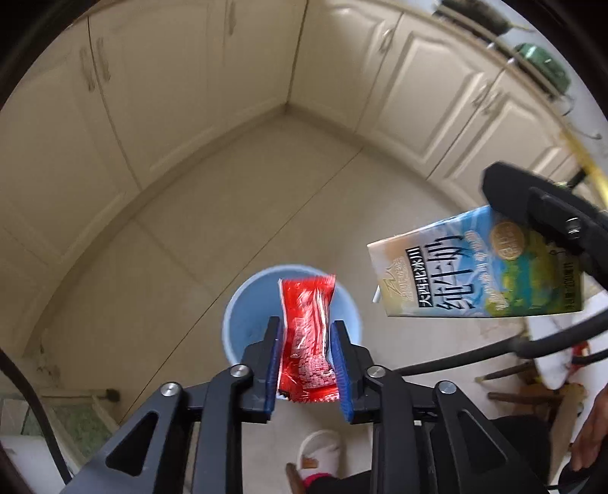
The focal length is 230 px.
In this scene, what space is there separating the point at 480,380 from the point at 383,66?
1258mm

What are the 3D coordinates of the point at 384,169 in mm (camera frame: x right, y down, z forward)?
(353, -421, 986)

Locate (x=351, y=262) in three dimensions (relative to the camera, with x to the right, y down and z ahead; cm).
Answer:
(14.6, -0.3, 75.9)

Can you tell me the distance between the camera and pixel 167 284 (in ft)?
2.041

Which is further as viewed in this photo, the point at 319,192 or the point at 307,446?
the point at 319,192

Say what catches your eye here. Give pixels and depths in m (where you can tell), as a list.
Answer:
- blue bin (243,326)
- cabinets (151,113)
- red wrapper (307,342): 0.117 m
- floor (227,227): 0.734 m
- milk carton (474,274)

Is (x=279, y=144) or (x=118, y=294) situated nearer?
(x=118, y=294)

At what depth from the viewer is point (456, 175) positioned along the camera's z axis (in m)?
0.859

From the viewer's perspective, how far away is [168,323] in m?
0.578

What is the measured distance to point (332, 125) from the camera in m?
1.039

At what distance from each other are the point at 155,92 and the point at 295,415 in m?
0.895

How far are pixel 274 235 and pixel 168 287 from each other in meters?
0.363

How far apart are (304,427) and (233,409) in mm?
592

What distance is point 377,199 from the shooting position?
89.7 cm

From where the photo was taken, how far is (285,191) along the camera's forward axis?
2.734ft

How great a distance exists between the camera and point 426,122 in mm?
766

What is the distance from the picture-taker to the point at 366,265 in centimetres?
76.4
